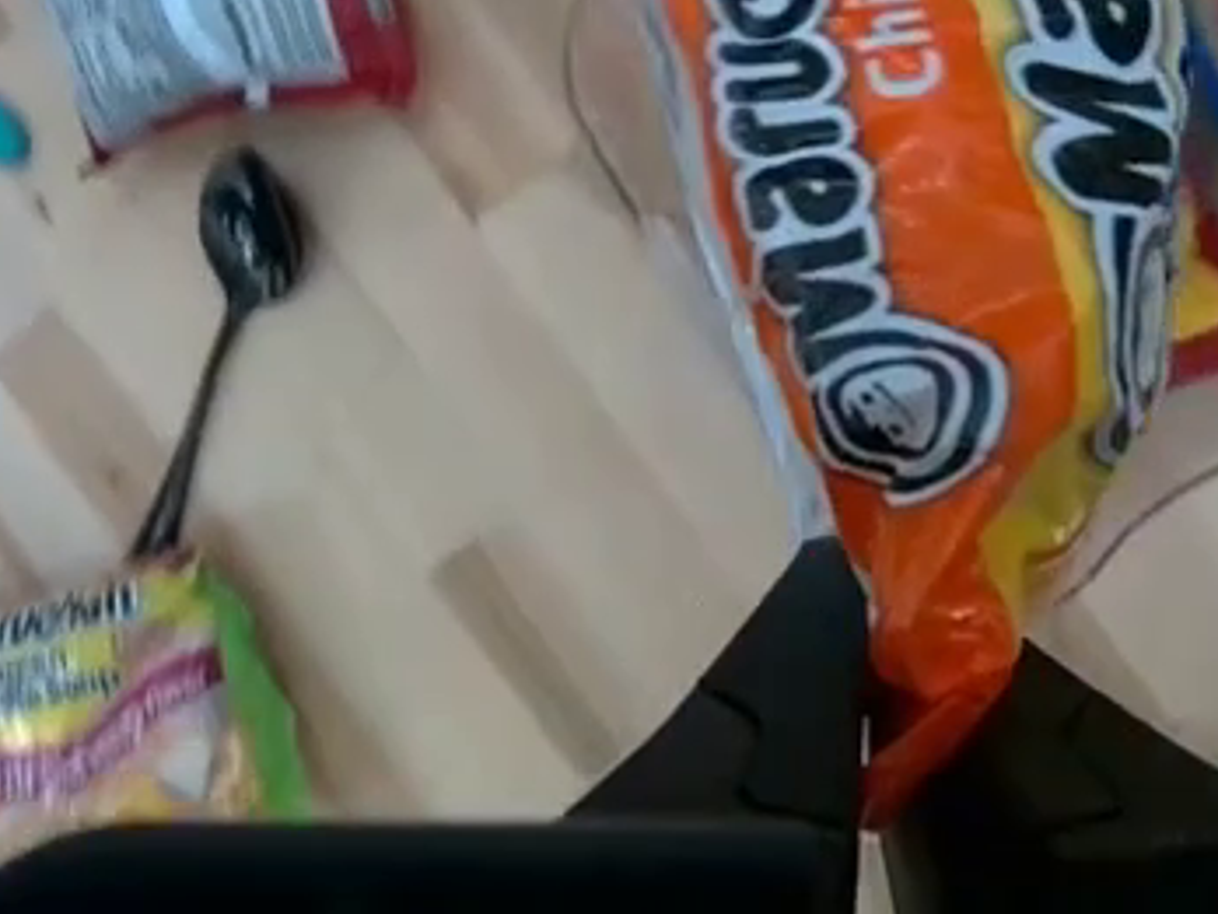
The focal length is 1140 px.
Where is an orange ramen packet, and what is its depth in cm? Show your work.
Pixel: (918, 187)
Edge pixels: (739, 297), (1180, 183)
Apparent size = √((1180 - 739)² + (297 - 183)²) = 455 px
True size ≈ 3.4 cm
Depth = focal length × true size / apparent size = 1140 × 3.4 / 455 = 8.5 cm
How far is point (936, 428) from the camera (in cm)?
7.9
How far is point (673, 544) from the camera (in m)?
0.370
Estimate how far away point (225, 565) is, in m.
0.397
